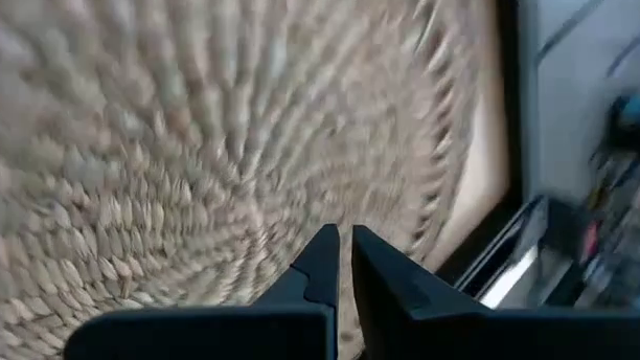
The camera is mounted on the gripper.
pixel (87, 84) distance from viewpoint: 124mm
Euclidean distance pixel (484, 259) to pixel (201, 124): 310mm
depth difference (pixel (484, 259) farther than pixel (201, 124)): 188mm
